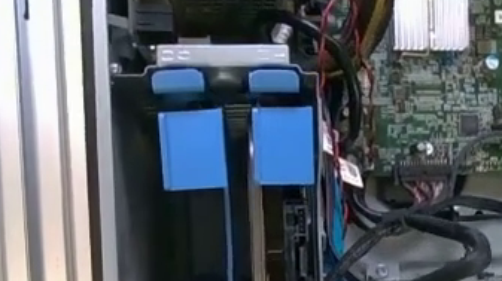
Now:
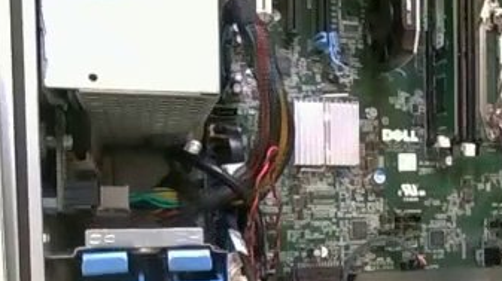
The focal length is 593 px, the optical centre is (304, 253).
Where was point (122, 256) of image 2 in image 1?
[198, 74]
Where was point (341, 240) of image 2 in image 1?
[449, 136]
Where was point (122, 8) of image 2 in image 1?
out of view
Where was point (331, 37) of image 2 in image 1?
out of view
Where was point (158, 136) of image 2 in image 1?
[242, 2]
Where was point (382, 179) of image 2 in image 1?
[495, 65]
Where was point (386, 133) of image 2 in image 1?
[499, 14]
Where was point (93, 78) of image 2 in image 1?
out of view
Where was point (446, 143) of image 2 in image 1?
out of view
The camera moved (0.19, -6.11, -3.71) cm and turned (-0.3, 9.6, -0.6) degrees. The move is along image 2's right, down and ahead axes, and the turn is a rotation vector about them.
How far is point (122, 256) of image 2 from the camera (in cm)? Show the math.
Match in image 1: (198, 74)
Lens distortion: small
Without the rotation = (198, 74) rotated by (0.3, -9.6, 0.6) degrees = (93, 61)
Shift in y = 61 − 256 = -195 px
Pixels from centre = 61 − 253 = -192 px
Depth = (focal length × move down − pixels from centre × move ahead) / shift = (593 × (-6.11) − (-192) × (-3.71)) / (-195) = (-3623.23 − 712.32) / (-195) = -4335.55 / (-195) = 22.2 cm
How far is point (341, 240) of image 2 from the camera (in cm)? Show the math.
Match in image 1: (449, 136)
Lens distortion: small
Without the rotation = (449, 136) rotated by (0.3, -9.6, 0.6) degrees = (348, 137)
Shift in y = 137 − 240 = -103 px
Pixels from centre = 137 − 253 = -116 px
Depth = (focal length × move down − pixels from centre × move ahead) / shift = (593 × (-6.11) − (-116) × (-3.71)) / (-103) = (-3623.23 − 430.36) / (-103) = -4053.59 / (-103) = 39.4 cm
